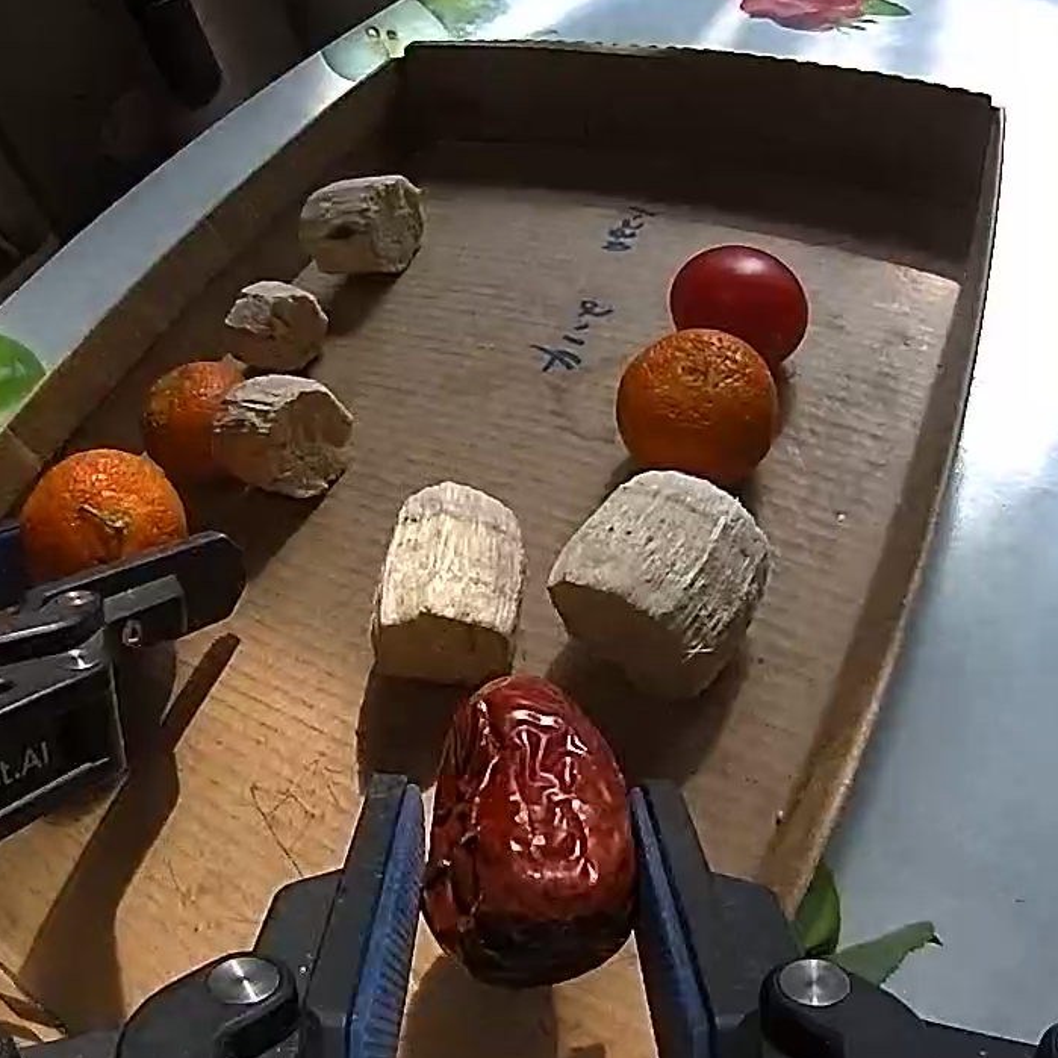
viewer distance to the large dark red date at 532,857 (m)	0.10
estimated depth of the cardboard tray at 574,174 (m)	0.27
